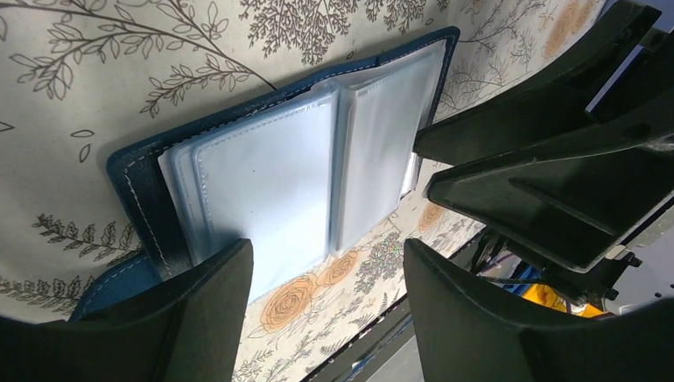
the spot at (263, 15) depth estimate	0.112 meters
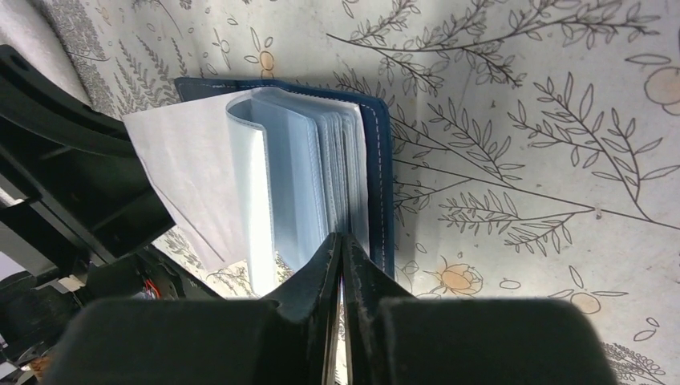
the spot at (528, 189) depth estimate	0.121 meters
